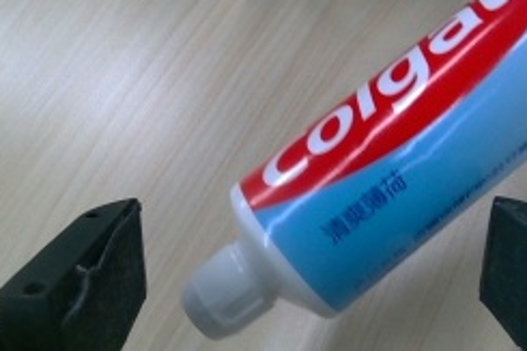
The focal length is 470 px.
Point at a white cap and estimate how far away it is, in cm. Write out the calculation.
Location: (229, 298)
Endpoints: (202, 266), (247, 323)
Size in the image = √((247 − 202)² + (323 − 266)²) = 73 px
Physical size ≈ 1.6 cm
Depth = focal length × physical size ÷ size in the image = 470 × 1.6 ÷ 73 = 10.3 cm
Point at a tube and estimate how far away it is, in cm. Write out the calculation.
Location: (446, 121)
Endpoints: (398, 58), (496, 181)
Size in the image = √((496 − 398)² + (181 − 58)²) = 157 px
Physical size ≈ 3.2 cm
Depth = focal length × physical size ÷ size in the image = 470 × 3.2 ÷ 157 = 9.6 cm
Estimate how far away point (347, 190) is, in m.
0.091
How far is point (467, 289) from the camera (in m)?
0.152
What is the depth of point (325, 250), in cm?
9.2
